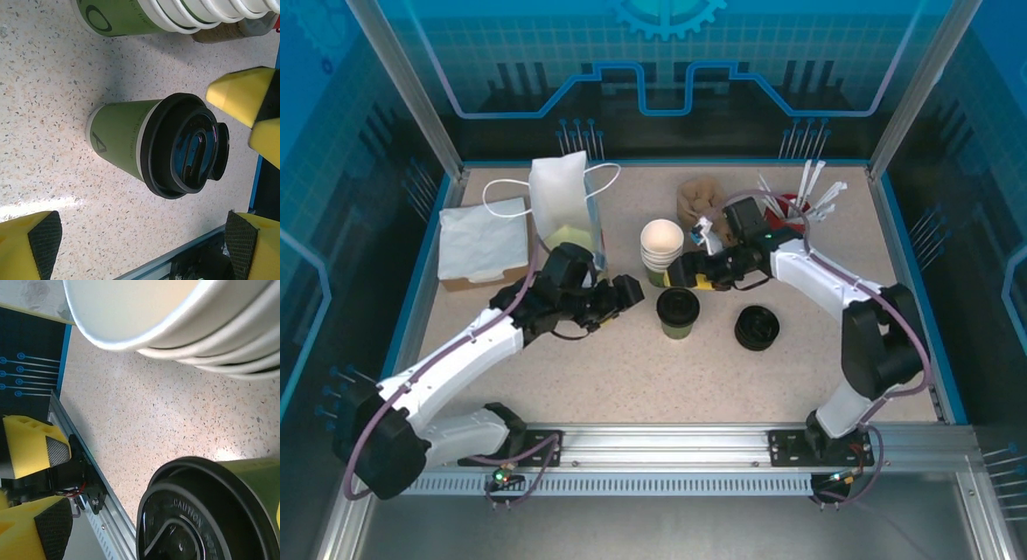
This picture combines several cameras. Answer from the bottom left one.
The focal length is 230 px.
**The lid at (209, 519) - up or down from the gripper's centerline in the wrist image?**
down

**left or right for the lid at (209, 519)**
right

